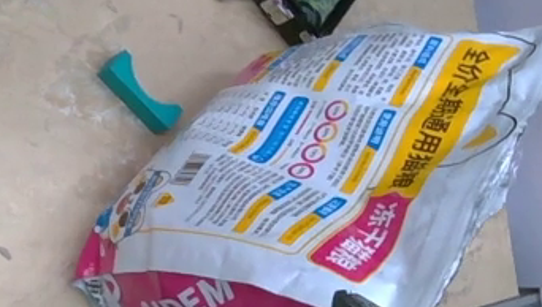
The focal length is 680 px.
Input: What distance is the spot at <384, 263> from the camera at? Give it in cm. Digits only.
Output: 39
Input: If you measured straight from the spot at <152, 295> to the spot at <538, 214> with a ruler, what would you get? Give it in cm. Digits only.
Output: 63
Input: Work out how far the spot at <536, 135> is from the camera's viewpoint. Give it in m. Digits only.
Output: 0.93
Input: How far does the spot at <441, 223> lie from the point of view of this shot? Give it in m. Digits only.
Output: 0.42
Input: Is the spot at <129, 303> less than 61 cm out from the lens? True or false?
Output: True
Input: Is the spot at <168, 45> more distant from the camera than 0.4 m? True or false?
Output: True
